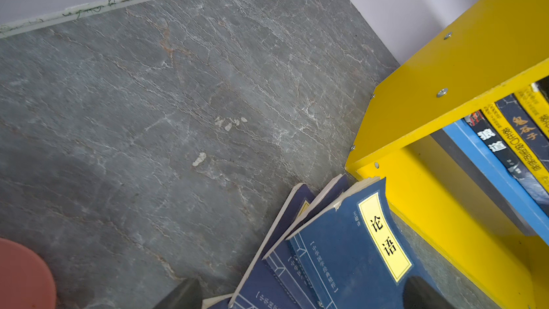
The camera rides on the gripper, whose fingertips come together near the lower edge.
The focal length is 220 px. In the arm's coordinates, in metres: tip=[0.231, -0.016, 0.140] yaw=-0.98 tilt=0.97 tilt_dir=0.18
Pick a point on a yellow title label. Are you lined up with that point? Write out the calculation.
Yellow title label: at (393, 255)
Where the gripper would land if it went straight down: (221, 278)
Error right in the image ≈ 0.180 m
Error up in the image ≈ 0.020 m
Image right, in the arm's axes = (cos(yaw), sin(yaw)) = (cos(-0.98), sin(-0.98)) = (0.557, -0.830)
Image up, in the arm's axes = (-sin(yaw), cos(yaw)) = (0.830, 0.557)
Move = error right × image right + error up × image up = 0.180 × (0.557, -0.830) + 0.020 × (0.830, 0.557) = (0.117, -0.138) m
Goal = tip + move = (0.231, -0.016) + (0.117, -0.138) = (0.348, -0.154) m
Length of the move = √(0.117² + (-0.138)²) = 0.181 m
Lined up (within 0.02 m)? 0.181 ≥ 0.02, so no
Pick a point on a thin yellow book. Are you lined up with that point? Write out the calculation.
Thin yellow book: at (492, 113)
Where the gripper would land if it went straight down: (221, 278)
Error right in the image ≈ 0.184 m
Error up in the image ≈ 0.128 m
Image right, in the arm's axes = (cos(yaw), sin(yaw)) = (cos(-0.98), sin(-0.98)) = (0.557, -0.830)
Image up, in the arm's axes = (-sin(yaw), cos(yaw)) = (0.830, 0.557)
Move = error right × image right + error up × image up = 0.184 × (0.557, -0.830) + 0.128 × (0.830, 0.557) = (0.209, -0.081) m
Goal = tip + move = (0.231, -0.016) + (0.209, -0.081) = (0.440, -0.097) m
Length of the move = √(0.209² + (-0.081)²) = 0.224 m
Lined up (within 0.02 m)? 0.224 ≥ 0.02, so no
